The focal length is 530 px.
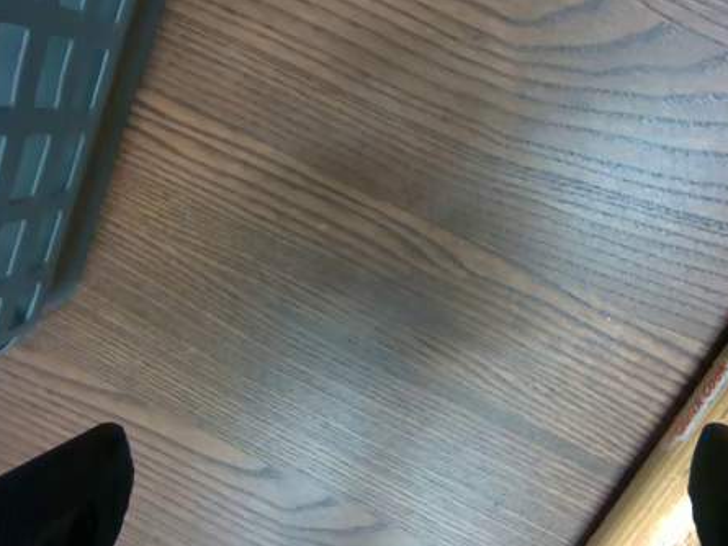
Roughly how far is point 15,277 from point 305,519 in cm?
19.3

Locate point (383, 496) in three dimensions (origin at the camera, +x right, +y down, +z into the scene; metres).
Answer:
(0.011, 0.123, 0.293)

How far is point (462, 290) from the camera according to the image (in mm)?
260

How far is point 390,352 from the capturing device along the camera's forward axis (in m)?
0.275

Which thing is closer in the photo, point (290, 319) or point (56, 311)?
point (290, 319)

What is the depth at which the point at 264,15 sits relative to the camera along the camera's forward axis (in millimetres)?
253

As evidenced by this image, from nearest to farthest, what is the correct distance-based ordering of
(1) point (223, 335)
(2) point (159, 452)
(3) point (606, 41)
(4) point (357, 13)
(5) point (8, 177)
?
(5) point (8, 177) < (3) point (606, 41) < (4) point (357, 13) < (1) point (223, 335) < (2) point (159, 452)

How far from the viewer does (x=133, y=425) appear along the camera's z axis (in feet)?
1.041

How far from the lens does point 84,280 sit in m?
0.304

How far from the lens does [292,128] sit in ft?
0.858

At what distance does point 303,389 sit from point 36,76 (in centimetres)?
18.3

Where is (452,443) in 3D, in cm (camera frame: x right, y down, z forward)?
(4.7, 9.0, 27.8)

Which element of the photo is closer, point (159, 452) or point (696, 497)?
point (696, 497)

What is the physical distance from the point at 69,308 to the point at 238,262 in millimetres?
106

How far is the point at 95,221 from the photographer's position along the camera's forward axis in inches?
11.52

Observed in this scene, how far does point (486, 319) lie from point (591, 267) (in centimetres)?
5.6

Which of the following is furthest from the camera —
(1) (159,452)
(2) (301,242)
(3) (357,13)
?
(1) (159,452)

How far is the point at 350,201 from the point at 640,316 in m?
0.150

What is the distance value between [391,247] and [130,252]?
0.467ft

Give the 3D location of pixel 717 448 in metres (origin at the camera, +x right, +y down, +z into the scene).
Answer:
(0.055, 0.027, 0.078)

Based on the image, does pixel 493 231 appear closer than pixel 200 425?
Yes

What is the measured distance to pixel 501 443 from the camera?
10.72 inches

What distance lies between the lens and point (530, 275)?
25.2cm
